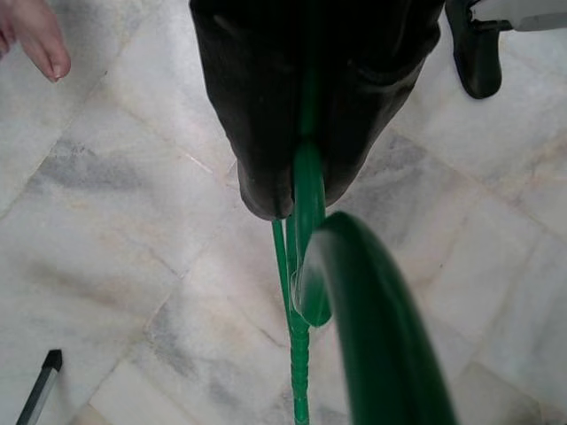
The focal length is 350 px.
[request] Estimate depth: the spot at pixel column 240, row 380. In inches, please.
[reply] Roughly 26.1in from the viewpoint.
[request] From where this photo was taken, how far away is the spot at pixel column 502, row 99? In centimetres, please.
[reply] I'd estimate 62.4cm.
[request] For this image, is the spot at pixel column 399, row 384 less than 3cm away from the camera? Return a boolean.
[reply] false
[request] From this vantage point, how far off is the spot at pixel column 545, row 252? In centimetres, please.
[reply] 64.5cm or so.
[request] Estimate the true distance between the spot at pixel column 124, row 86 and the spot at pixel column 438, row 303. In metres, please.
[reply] That's roughly 0.702m.
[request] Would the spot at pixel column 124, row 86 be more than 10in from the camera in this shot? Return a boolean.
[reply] true
